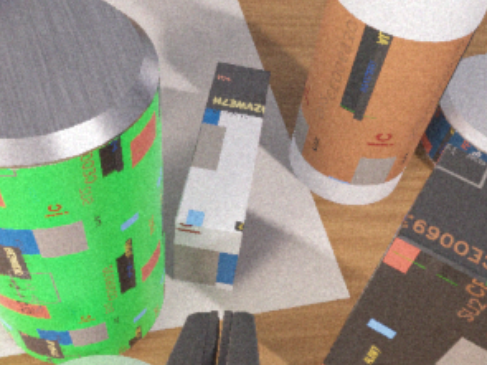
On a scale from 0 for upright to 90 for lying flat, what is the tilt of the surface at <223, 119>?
90°.
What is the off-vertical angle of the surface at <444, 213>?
90°.
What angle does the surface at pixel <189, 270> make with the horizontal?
90°.
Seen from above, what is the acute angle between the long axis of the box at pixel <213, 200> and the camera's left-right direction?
82°.
